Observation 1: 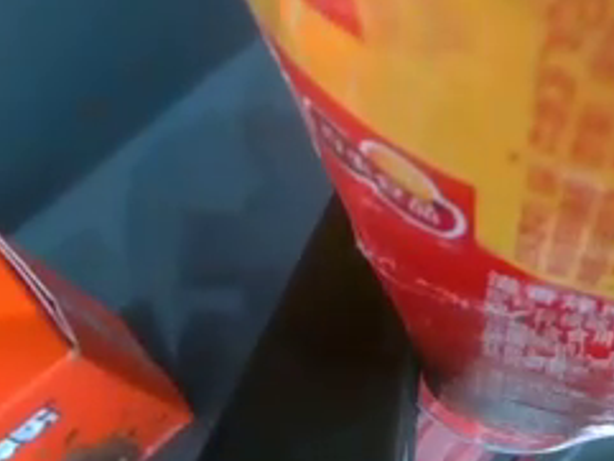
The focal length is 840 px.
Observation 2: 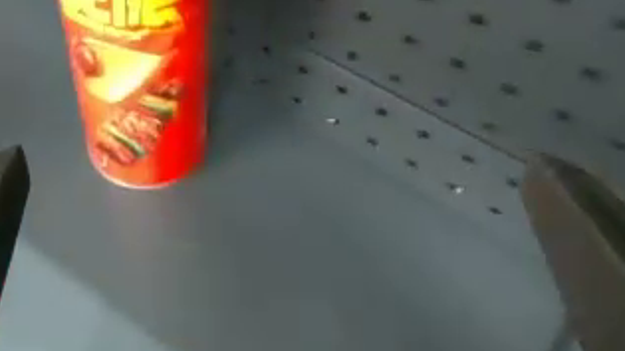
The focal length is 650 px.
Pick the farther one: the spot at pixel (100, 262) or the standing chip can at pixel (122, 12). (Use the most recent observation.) The spot at pixel (100, 262).
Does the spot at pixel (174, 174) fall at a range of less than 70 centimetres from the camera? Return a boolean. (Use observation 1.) True
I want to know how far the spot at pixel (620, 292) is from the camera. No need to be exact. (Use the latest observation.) Approx. 10 centimetres.
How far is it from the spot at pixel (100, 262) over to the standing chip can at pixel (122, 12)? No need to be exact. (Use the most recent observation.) Approx. 14 centimetres.
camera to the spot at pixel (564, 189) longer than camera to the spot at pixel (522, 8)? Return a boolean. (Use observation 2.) False
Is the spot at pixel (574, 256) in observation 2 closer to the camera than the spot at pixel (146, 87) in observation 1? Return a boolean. True
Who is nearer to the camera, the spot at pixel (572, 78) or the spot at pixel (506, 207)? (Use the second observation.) The spot at pixel (572, 78).
